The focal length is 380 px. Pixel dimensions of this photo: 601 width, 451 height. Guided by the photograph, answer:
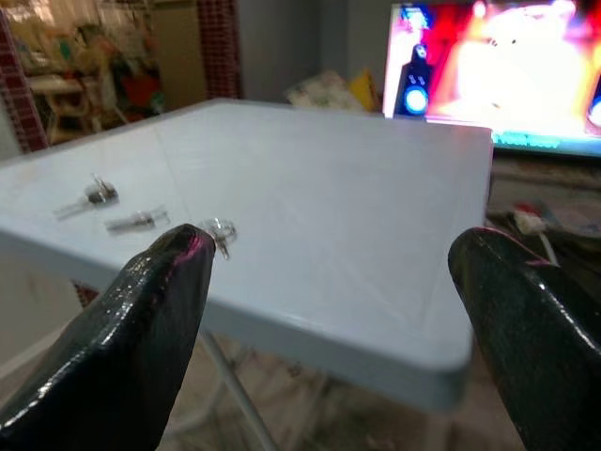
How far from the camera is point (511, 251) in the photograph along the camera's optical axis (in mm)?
82

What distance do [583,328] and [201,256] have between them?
0.253 feet

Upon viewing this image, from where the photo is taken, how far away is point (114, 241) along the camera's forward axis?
424mm

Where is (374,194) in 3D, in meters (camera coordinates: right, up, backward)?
(0.097, 0.035, -0.504)

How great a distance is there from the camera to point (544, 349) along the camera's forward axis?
0.067 meters

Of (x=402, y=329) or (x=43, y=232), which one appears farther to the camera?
(x=43, y=232)

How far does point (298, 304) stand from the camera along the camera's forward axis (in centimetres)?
31.0

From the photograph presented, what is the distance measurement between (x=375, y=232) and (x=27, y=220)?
43.5cm

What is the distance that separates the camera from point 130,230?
443 mm

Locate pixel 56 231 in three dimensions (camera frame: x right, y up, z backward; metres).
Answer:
(-0.290, -0.012, -0.453)

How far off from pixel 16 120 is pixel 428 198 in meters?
1.052

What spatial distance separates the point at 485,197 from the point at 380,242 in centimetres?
18.4

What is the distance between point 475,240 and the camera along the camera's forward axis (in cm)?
9.3

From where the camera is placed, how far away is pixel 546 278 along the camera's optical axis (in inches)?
2.81

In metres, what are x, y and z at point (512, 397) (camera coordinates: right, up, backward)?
(0.042, -0.035, -0.076)

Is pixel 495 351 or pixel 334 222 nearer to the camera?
pixel 495 351

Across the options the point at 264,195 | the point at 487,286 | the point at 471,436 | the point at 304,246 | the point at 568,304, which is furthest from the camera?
the point at 471,436

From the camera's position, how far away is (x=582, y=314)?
0.063 meters

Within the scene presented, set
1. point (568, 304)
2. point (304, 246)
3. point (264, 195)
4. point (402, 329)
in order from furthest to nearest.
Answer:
point (264, 195) → point (304, 246) → point (402, 329) → point (568, 304)

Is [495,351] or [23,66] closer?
[495,351]

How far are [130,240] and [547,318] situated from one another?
1.397 ft

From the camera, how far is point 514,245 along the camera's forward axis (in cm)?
8.4

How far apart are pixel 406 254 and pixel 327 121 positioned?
0.616 m
